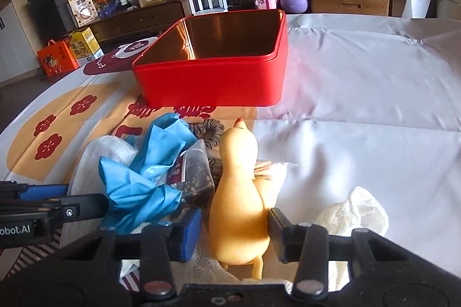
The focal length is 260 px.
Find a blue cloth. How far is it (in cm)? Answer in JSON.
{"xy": [137, 201], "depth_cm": 14.9}
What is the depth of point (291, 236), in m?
0.097
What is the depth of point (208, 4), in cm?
165.3
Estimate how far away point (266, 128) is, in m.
0.256
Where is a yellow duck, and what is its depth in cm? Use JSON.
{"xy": [243, 200], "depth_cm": 13.7}
